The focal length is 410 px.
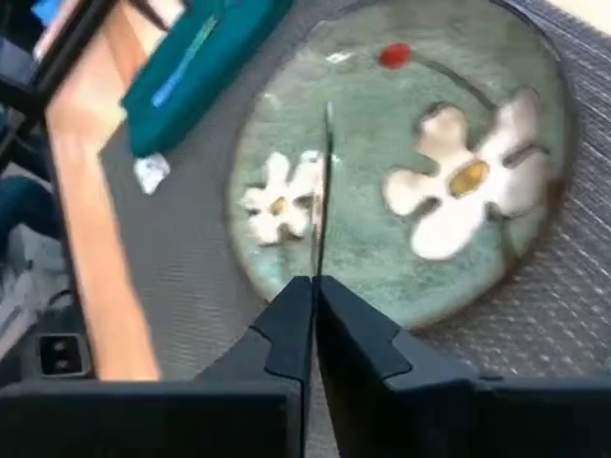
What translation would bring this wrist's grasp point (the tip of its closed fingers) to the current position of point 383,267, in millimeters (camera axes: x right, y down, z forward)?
(40, 3, 131)

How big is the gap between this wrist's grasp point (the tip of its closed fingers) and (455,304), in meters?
0.127

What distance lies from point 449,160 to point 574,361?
114mm

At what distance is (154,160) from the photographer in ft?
1.355

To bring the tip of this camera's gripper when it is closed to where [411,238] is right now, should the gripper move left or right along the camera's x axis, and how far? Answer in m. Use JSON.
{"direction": "right", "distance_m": 0.054}

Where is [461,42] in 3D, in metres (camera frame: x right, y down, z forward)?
(0.091, -0.109, 0.246)

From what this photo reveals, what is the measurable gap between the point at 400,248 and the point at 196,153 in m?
0.219

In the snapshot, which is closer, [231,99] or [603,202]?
[603,202]

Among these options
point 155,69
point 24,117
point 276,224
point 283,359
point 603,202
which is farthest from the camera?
point 24,117

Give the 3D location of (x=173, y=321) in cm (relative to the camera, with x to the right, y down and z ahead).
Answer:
(-10.8, 7.6, 33.5)

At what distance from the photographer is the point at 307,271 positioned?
0.885 feet

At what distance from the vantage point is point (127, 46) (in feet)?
1.683

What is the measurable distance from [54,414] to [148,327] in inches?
13.62

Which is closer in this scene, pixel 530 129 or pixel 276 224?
pixel 530 129

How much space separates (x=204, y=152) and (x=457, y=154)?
0.729ft

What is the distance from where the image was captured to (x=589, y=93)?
8.06 inches

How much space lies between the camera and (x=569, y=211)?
0.197 meters

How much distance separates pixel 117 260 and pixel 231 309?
0.571ft

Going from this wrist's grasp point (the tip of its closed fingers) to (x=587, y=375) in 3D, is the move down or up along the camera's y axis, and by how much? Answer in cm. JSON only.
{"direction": "down", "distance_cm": 4.2}

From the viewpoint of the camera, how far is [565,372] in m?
0.182

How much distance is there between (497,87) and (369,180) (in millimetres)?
85

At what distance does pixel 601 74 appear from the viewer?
0.204 meters

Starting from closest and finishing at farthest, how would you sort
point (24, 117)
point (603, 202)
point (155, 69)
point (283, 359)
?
1. point (283, 359)
2. point (603, 202)
3. point (155, 69)
4. point (24, 117)

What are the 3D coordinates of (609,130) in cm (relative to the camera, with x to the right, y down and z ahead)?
(13.9, -4.5, 19.6)

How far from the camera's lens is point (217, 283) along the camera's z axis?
316 millimetres

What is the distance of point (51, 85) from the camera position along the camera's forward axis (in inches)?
24.31

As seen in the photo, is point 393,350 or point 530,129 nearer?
point 393,350
